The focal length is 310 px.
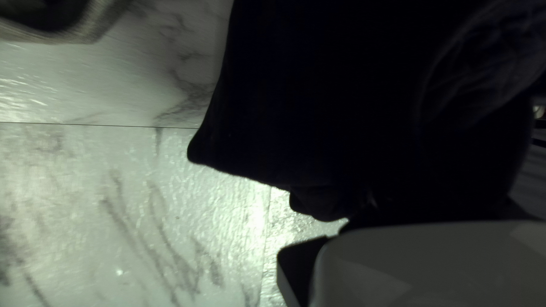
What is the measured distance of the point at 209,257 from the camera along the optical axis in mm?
363

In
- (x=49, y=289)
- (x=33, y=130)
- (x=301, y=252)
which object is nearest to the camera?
(x=301, y=252)

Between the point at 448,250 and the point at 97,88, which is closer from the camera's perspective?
the point at 448,250

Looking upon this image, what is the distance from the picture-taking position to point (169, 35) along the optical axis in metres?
0.283

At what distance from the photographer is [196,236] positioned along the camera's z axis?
1.143ft

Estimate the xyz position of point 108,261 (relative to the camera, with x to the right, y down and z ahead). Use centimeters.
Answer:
(-16.9, 10.2, 31.3)

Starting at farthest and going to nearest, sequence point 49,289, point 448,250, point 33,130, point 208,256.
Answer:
point 208,256
point 49,289
point 33,130
point 448,250

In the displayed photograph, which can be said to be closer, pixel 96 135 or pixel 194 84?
pixel 96 135

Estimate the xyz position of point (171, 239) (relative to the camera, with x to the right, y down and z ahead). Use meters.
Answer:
(-0.113, 0.086, 0.336)

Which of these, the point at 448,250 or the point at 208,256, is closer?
the point at 448,250

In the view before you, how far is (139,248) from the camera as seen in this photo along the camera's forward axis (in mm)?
323

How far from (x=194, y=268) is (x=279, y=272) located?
29.7cm

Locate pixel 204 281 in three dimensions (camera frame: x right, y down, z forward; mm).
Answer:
(-84, 145, 368)

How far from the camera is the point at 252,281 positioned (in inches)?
15.73

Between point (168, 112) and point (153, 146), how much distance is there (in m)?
0.037

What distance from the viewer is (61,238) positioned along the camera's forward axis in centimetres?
28.8

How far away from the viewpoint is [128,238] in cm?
31.5

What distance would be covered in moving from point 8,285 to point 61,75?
0.198 m

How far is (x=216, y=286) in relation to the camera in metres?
0.378

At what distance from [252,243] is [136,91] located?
0.718ft

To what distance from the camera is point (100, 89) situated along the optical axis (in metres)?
0.270

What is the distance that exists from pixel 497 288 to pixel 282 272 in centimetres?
5.2

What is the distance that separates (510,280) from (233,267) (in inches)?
13.82
